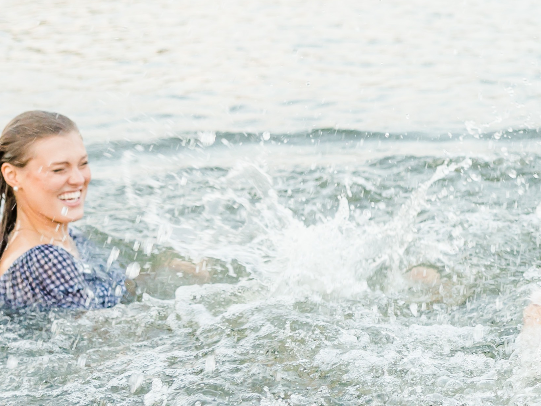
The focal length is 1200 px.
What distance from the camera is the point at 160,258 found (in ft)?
27.1

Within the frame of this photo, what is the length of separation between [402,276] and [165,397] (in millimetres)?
2079

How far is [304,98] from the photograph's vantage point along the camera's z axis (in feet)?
43.4

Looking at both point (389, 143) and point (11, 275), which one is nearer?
point (11, 275)

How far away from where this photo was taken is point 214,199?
32.2ft

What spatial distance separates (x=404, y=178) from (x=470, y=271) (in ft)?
7.86

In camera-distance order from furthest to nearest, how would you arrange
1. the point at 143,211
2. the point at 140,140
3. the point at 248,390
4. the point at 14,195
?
the point at 140,140
the point at 143,211
the point at 14,195
the point at 248,390

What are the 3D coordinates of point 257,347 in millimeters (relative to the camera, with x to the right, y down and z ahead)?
(-60, 781, 6679)

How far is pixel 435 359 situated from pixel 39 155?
250 centimetres

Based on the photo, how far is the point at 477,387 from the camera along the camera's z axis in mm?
5965

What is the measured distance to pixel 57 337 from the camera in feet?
23.0

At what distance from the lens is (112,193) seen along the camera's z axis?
1029 cm

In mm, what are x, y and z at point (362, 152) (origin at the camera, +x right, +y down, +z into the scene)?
(834, -455, 10885)

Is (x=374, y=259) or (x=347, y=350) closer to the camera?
(x=347, y=350)

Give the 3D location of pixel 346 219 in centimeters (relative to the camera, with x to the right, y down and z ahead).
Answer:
(55, 12, 875)

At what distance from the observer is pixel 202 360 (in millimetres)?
6553

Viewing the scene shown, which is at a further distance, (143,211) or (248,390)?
(143,211)

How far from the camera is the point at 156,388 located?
619 centimetres

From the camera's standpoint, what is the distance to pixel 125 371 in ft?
21.3

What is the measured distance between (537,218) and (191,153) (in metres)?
3.83

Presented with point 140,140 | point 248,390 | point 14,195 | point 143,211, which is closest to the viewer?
point 248,390

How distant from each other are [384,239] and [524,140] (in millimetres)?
3194

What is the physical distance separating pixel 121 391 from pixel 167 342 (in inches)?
24.3
